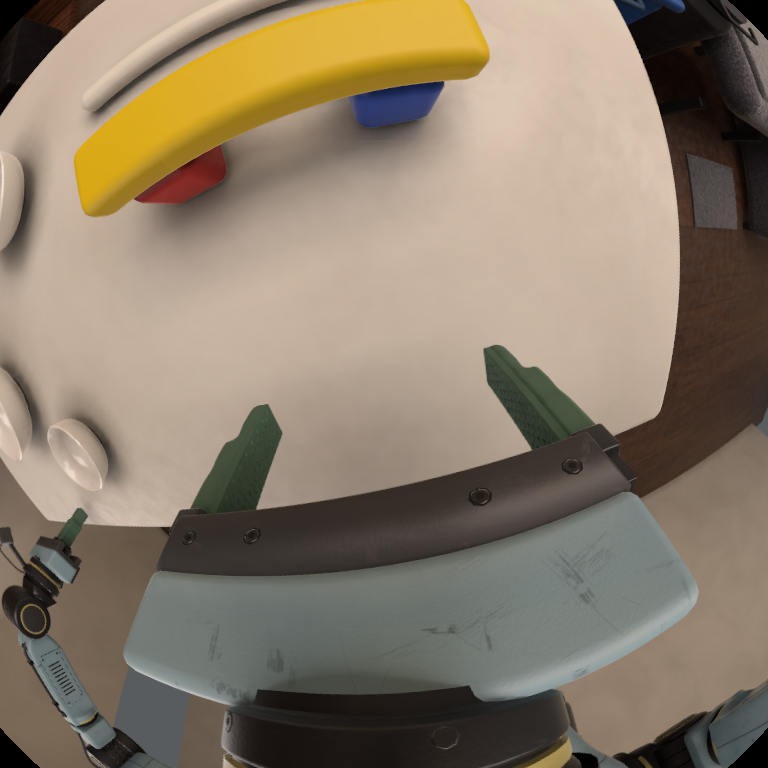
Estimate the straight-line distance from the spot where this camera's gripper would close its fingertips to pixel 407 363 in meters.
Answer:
0.09

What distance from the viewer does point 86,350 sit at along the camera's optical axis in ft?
0.70

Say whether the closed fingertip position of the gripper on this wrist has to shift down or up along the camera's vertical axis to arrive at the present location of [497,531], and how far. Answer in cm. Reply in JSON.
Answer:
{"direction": "down", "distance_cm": 2.1}

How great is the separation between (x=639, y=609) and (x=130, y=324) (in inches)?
12.92

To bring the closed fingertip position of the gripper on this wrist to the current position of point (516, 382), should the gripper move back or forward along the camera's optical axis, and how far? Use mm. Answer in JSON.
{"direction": "back", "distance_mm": 42}

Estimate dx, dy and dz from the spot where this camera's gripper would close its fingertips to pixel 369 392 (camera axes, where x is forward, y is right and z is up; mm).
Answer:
(95, -8, -2)

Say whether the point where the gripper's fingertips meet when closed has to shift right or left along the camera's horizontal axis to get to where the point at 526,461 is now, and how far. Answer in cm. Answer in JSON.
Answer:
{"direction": "right", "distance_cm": 3.4}

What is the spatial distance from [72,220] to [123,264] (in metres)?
0.09

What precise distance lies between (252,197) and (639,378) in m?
0.39

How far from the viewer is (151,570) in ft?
4.32

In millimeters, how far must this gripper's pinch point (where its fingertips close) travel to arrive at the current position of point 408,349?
88

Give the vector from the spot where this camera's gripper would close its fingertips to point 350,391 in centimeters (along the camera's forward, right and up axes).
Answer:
(9.4, -2.3, -0.1)

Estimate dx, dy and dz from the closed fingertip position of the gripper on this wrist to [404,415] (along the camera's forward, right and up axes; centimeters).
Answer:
(10.7, 2.1, -2.2)

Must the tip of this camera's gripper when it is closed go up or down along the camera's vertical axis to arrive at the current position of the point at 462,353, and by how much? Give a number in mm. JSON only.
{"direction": "up", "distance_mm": 28}

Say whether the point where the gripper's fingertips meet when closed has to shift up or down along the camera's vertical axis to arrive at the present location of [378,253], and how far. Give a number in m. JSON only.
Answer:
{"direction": "up", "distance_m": 0.093}

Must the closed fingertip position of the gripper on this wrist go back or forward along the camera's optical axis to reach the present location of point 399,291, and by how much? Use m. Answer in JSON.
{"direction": "forward", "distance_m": 0.058}

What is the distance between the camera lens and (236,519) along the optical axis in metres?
0.07

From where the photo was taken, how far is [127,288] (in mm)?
192

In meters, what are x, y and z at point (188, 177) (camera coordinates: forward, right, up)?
(0.124, -0.111, 0.117)

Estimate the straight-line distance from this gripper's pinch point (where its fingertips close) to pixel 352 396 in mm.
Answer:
99
